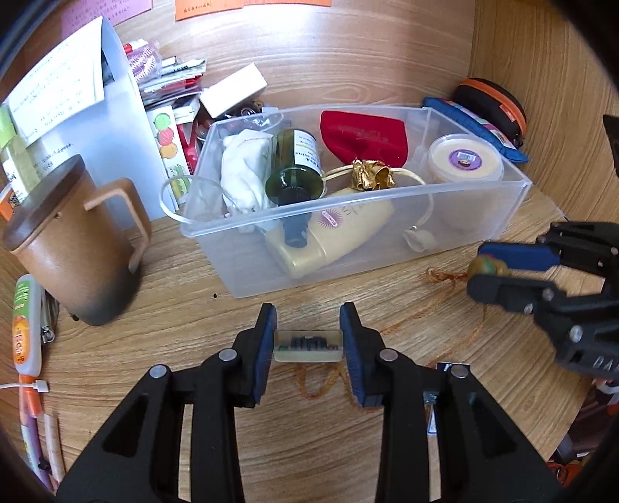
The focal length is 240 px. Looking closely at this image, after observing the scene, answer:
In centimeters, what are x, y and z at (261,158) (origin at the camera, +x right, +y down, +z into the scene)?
(-3.8, -7.3, 17.7)

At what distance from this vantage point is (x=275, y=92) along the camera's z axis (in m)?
0.28

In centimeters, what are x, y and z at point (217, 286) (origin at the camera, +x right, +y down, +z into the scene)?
(-6.9, 2.6, 16.7)

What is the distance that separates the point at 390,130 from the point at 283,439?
24.5 cm

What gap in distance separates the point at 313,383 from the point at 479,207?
0.16 meters

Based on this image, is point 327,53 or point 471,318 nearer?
point 471,318

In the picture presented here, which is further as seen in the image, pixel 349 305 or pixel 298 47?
pixel 298 47

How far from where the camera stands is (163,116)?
0.17 meters

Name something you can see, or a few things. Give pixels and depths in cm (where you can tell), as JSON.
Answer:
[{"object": "cream tube", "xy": [337, 236], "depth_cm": 13.1}, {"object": "red pouch", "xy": [364, 136], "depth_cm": 17.4}, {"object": "round tub", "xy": [465, 157], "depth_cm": 15.3}, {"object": "clear bin", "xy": [457, 201]}, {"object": "small clear block", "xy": [308, 345]}, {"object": "brown mug", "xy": [74, 240]}]

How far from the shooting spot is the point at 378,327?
145 mm

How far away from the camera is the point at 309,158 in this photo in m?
0.15

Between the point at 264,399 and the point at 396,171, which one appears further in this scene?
the point at 396,171

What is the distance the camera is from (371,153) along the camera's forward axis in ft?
0.55

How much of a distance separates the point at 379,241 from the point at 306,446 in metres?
0.13

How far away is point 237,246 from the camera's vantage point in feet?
0.39

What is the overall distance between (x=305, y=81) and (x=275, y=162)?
0.23 meters

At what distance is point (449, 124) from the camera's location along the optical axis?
207 millimetres

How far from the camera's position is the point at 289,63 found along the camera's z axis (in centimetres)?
25.5
